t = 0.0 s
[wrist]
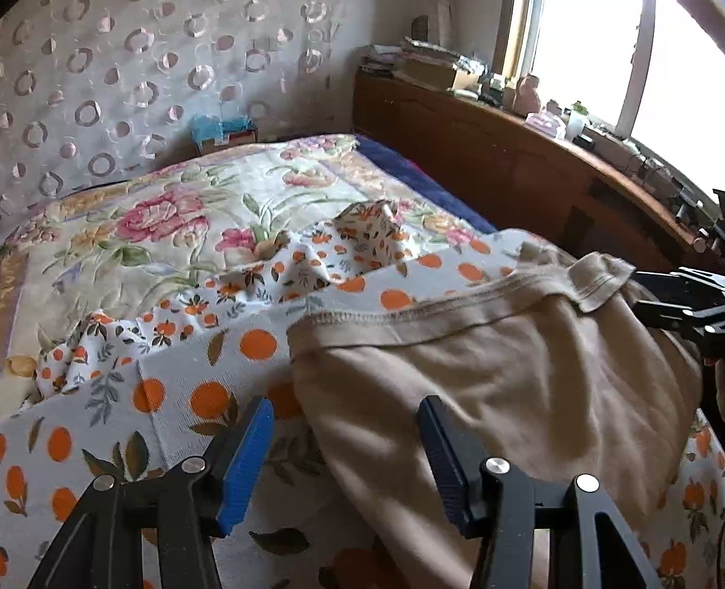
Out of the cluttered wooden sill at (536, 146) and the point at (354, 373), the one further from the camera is the cluttered wooden sill at (536, 146).
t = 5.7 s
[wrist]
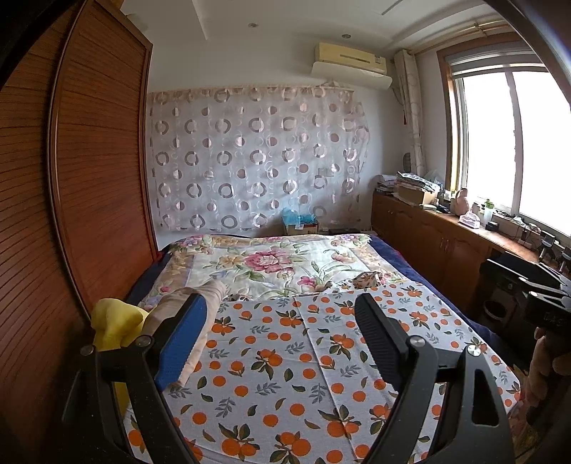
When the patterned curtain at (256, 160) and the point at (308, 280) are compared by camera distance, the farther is the patterned curtain at (256, 160).
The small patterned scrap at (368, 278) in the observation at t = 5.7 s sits 93 cm from the camera.
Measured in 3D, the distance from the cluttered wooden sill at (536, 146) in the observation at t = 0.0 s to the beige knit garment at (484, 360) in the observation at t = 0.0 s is 125 cm.
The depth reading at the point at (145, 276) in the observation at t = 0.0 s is 52 cm.
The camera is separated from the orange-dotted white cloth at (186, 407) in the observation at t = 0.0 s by 13 cm.
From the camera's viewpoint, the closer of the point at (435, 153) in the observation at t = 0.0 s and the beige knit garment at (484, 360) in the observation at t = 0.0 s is the beige knit garment at (484, 360) in the observation at t = 0.0 s.
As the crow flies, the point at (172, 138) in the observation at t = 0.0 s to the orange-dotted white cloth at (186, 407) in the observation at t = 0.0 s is 169 cm.
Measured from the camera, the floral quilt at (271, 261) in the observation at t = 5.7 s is 117 cm away.
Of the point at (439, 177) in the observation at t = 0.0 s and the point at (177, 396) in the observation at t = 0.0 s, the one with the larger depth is the point at (439, 177) in the observation at t = 0.0 s.
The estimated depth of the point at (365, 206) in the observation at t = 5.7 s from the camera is 215 cm.
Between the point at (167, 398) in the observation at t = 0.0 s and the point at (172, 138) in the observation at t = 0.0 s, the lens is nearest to the point at (167, 398) in the observation at t = 0.0 s.
